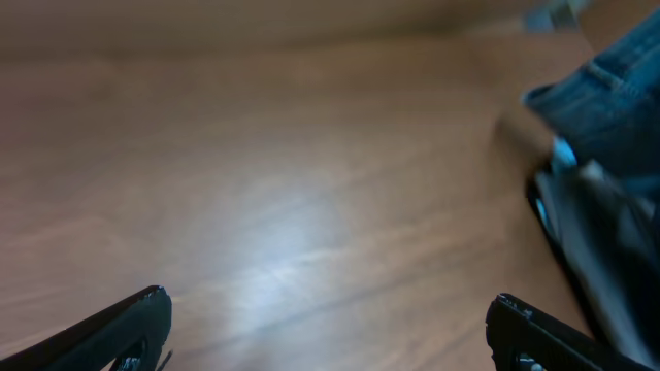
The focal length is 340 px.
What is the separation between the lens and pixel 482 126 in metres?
0.661

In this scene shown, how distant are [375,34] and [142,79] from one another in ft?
1.416

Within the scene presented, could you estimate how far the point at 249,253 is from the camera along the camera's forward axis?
456mm

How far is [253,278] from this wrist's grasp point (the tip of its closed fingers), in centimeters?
37.5

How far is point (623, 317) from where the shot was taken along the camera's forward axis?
1.735 feet

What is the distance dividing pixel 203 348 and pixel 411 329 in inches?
11.02

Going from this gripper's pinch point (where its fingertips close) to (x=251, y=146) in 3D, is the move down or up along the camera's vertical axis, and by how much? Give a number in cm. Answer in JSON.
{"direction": "up", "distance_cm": 9.4}

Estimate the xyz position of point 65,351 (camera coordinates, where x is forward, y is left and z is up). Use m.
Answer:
(0.059, 0.047, -0.030)

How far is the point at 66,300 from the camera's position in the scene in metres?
0.382

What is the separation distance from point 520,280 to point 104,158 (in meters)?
0.661

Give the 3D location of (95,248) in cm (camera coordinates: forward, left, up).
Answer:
(40.8, 29.0, -7.7)

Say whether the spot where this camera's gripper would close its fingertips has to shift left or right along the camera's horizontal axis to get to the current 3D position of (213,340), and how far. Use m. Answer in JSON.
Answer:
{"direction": "left", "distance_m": 0.142}

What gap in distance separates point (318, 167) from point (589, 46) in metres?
0.851

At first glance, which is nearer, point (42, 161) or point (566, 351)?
point (566, 351)

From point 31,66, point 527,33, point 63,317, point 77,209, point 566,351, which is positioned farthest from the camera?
point 527,33

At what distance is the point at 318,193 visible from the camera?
20.29 inches

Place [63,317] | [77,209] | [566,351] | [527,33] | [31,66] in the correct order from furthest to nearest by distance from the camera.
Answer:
[527,33] > [31,66] > [77,209] > [63,317] > [566,351]

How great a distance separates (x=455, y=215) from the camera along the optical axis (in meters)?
0.568

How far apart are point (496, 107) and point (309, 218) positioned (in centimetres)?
47.4

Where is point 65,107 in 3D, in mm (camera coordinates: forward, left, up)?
(460, 369, 109)

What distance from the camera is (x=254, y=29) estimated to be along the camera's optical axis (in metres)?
0.540

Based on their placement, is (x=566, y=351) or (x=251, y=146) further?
(x=251, y=146)

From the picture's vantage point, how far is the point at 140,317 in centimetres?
8.1

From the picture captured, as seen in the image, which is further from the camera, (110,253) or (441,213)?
(441,213)

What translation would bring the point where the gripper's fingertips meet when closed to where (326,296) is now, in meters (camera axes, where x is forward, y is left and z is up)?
(0.367, 0.006, -0.118)

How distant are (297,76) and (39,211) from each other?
41.3 cm

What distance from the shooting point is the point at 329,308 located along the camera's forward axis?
1.500 feet
